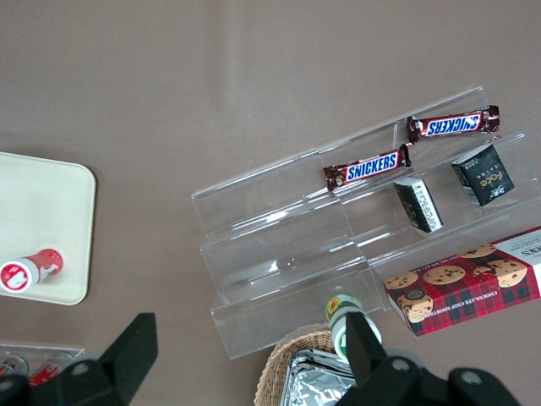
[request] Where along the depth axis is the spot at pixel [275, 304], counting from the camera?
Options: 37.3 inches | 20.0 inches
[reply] 20.0 inches
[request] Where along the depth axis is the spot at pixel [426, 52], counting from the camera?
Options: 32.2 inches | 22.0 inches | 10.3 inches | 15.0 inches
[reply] 22.0 inches
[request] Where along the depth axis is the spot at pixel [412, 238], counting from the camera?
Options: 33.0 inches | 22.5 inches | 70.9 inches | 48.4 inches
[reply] 22.5 inches
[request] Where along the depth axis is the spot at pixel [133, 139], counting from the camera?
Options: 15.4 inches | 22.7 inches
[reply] 22.7 inches
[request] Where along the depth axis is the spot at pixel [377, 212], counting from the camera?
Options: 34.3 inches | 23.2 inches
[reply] 23.2 inches
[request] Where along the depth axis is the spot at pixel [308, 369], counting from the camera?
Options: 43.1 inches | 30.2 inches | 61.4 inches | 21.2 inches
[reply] 21.2 inches
